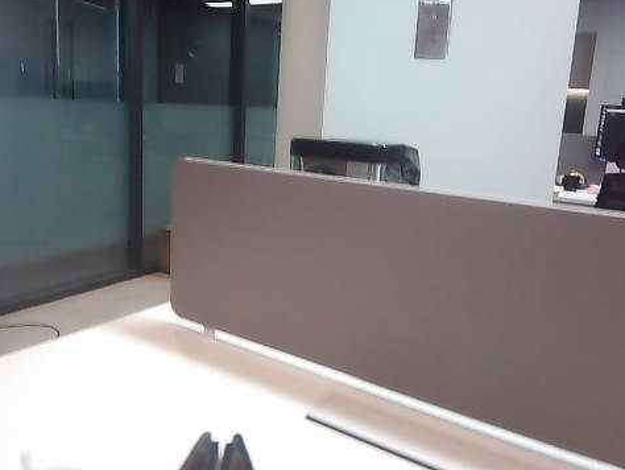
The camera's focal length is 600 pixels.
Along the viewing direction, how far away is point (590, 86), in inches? 187.0in
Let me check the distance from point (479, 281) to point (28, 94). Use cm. 289.0cm
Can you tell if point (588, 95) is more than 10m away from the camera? no
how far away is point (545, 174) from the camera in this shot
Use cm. 223.0cm
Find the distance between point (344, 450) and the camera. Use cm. 82.6cm
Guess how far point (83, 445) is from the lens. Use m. 0.790m
